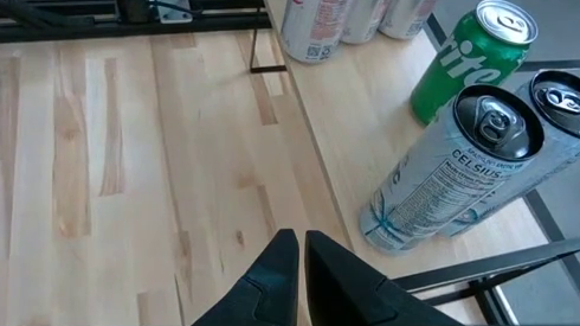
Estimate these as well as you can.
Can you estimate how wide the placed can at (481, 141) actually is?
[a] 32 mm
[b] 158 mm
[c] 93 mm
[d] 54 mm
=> d
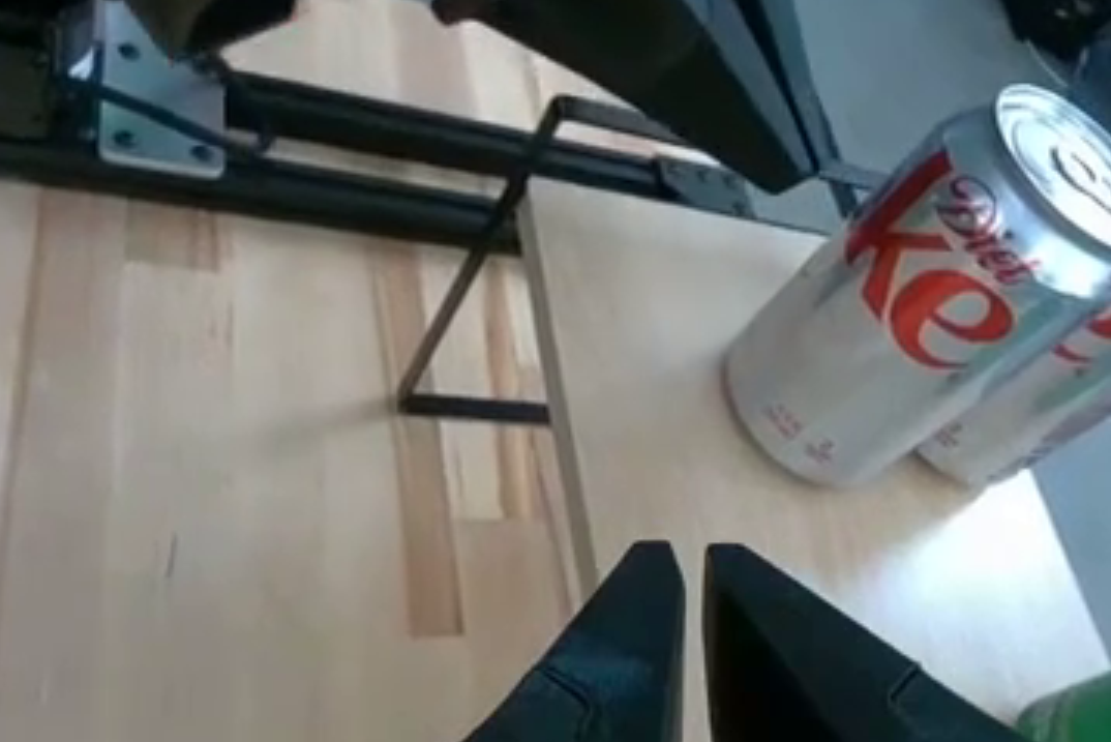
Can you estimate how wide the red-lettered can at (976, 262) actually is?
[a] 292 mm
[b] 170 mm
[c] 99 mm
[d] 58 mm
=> d
